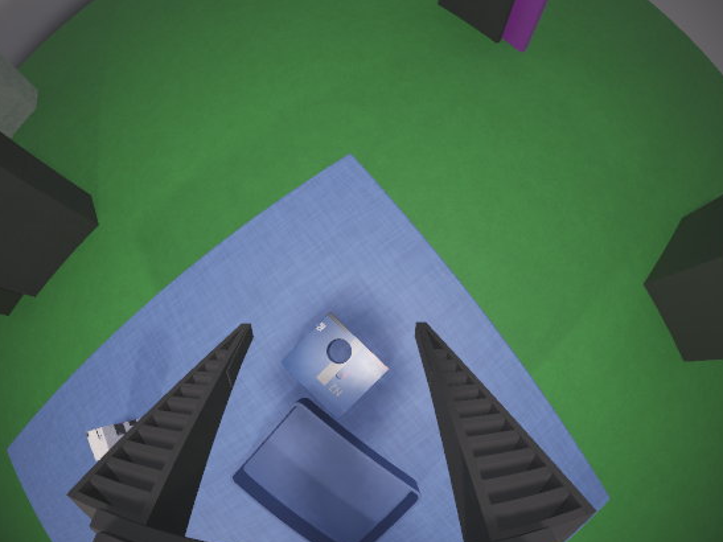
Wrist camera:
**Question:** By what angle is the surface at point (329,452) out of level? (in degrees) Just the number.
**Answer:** 0

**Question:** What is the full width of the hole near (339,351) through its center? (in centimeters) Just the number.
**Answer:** 2.6

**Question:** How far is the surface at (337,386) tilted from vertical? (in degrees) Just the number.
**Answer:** 90

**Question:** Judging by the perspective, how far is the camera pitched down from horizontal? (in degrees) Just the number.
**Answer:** 76

